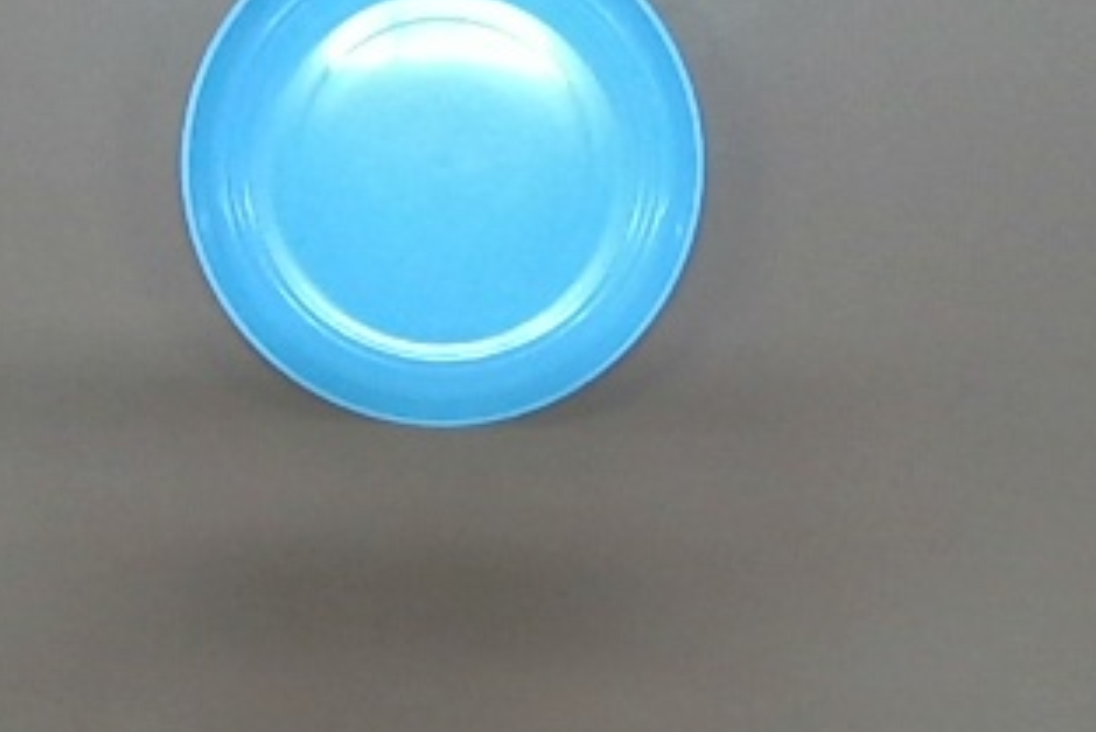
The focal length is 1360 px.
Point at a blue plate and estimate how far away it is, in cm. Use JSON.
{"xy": [439, 162], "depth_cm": 53.0}
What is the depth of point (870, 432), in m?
0.557
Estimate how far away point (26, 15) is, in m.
0.526
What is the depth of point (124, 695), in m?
0.577
